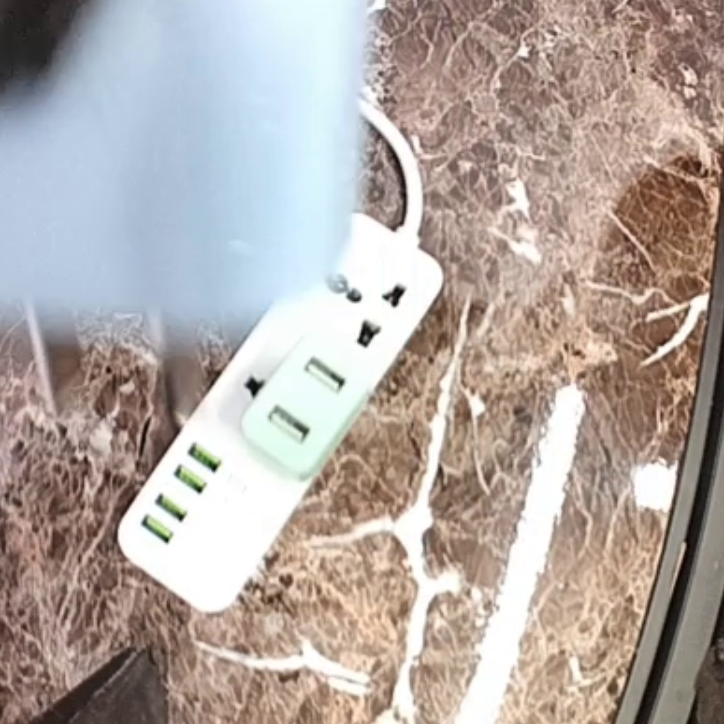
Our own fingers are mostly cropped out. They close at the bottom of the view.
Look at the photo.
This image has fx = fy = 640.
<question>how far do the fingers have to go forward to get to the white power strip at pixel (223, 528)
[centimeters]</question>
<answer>10 cm</answer>
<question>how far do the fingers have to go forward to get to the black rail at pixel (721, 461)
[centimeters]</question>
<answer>18 cm</answer>
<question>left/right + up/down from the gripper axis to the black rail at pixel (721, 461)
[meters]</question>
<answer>0.14 m right and 0.08 m down</answer>
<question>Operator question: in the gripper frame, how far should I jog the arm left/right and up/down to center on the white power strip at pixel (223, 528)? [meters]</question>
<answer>0.07 m left and 0.06 m down</answer>
